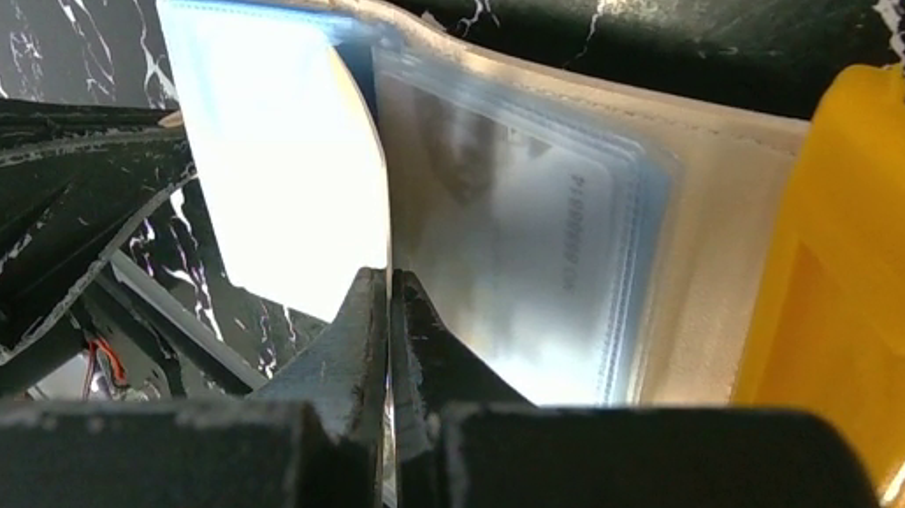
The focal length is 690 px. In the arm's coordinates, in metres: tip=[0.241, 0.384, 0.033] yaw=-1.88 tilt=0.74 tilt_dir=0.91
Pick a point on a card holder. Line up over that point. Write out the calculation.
Card holder: pixel (710, 261)
Going straight down, the gripper lands at: (432, 254)
Offset right in the image ≈ 0.056 m
Offset up in the image ≈ 0.029 m
Image right, in the arm's axes = (cos(yaw), sin(yaw)) = (cos(-1.88), sin(-1.88)) = (-0.304, -0.953)
Image up, in the arm's axes = (-sin(yaw), cos(yaw)) = (0.953, -0.304)
Move = offset right × image right + offset up × image up = 0.056 × (-0.304, -0.953) + 0.029 × (0.953, -0.304) = (0.011, -0.062) m
Target = tip + move = (0.241, 0.384) + (0.011, -0.062) = (0.252, 0.322) m
Distance to move = √(0.011² + (-0.062)²) = 0.063 m
Lined up before the move (within 0.02 m)? 0.063 ≥ 0.02, so no
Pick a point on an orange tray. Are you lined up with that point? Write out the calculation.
Orange tray: pixel (851, 280)
Going straight down, the gripper lands at: (432, 254)
Offset right in the image ≈ 0.073 m
Offset up in the image ≈ 0.060 m, after correcting for the viewing angle (in raw pixels, the point is below the landing spot)
Image right, in the arm's axes = (cos(yaw), sin(yaw)) = (cos(-1.88), sin(-1.88)) = (-0.304, -0.953)
Image up, in the arm's axes = (-sin(yaw), cos(yaw)) = (0.953, -0.304)
Move = offset right × image right + offset up × image up = 0.073 × (-0.304, -0.953) + 0.060 × (0.953, -0.304) = (0.035, -0.088) m
Target = tip + move = (0.241, 0.384) + (0.035, -0.088) = (0.276, 0.296) m
Distance to move = √(0.035² + (-0.088)²) = 0.095 m
Lined up (within 0.02 m)? 0.095 ≥ 0.02, so no
